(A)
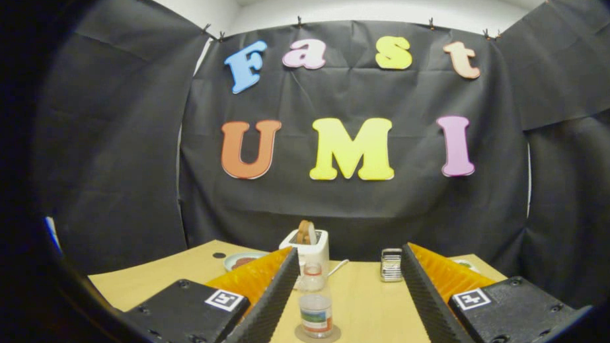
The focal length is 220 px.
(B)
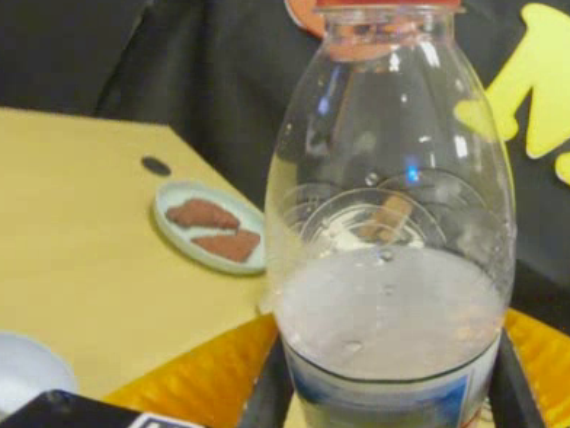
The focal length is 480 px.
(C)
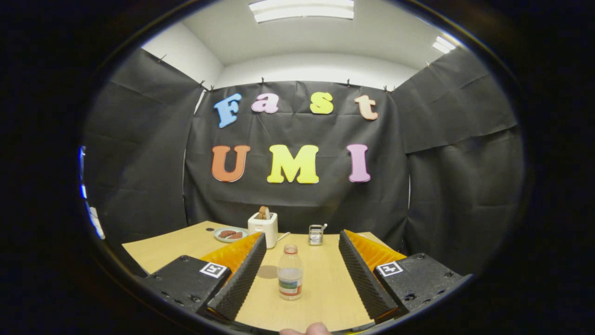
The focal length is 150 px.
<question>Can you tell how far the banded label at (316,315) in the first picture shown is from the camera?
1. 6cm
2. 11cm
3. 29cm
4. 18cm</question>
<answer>3</answer>
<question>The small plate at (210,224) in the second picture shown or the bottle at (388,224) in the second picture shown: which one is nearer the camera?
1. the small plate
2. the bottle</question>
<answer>2</answer>
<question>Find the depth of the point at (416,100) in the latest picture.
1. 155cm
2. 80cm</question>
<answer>2</answer>
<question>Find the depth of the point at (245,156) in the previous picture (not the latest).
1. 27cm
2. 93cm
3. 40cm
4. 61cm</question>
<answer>2</answer>
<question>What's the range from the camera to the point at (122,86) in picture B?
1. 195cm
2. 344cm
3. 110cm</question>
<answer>3</answer>
